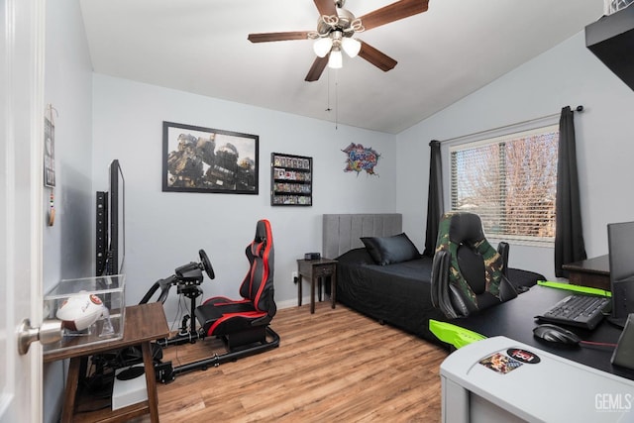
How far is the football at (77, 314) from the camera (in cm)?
117.6
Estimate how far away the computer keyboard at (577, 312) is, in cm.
114.7
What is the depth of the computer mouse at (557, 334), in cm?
93.8
